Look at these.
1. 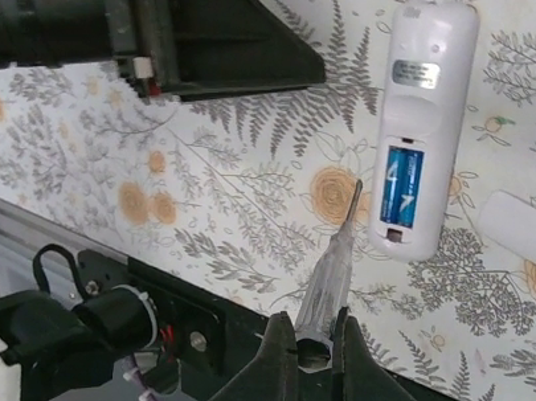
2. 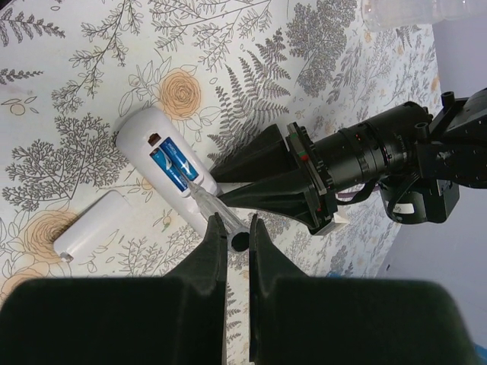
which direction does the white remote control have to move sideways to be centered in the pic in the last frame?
right

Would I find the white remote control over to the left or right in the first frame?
right

